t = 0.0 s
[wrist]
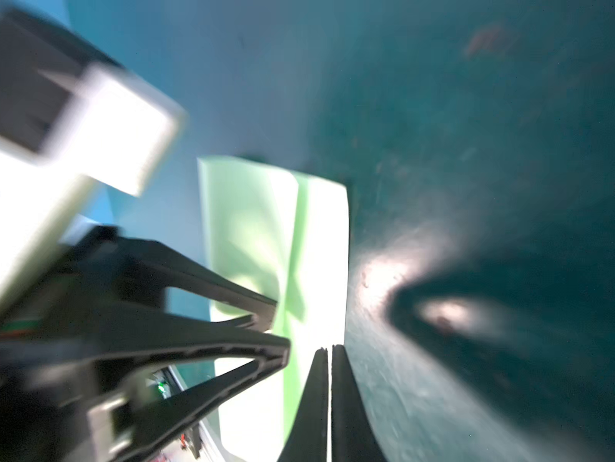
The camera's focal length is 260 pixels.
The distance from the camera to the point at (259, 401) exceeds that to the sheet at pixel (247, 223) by 3 cm.
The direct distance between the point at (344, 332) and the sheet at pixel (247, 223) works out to 8 cm.
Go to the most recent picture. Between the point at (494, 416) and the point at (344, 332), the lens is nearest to the point at (494, 416).
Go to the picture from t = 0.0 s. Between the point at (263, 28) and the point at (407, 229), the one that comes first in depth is the point at (407, 229).
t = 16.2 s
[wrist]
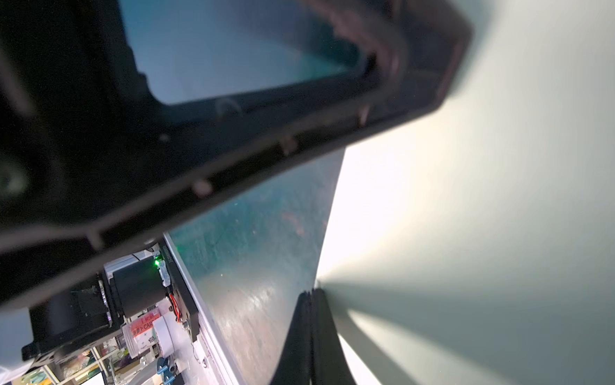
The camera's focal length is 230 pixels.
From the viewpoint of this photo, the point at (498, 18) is 4 cm away.
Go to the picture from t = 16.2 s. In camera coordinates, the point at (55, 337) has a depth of 26 cm.
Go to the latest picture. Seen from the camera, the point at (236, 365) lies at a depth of 21 cm.
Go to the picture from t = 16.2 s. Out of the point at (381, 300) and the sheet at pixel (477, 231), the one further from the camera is the point at (381, 300).
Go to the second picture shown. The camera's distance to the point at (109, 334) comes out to 29 cm.
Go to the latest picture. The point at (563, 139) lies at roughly 4 cm from the camera.
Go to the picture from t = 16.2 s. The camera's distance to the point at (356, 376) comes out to 9 cm.
